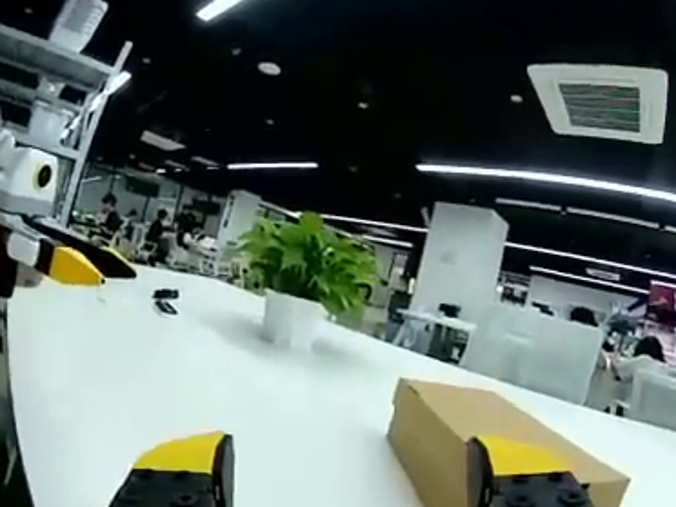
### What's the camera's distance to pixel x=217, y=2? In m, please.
2.1 m

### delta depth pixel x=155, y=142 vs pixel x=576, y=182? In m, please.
1.7 m

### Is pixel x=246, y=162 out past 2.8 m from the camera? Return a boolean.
true

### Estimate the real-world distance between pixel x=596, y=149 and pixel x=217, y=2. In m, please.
3.3 m

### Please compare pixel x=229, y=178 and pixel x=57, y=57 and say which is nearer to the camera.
pixel x=57, y=57

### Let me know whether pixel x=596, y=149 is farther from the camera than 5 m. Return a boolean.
false

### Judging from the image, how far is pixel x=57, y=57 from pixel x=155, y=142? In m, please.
3.6 m

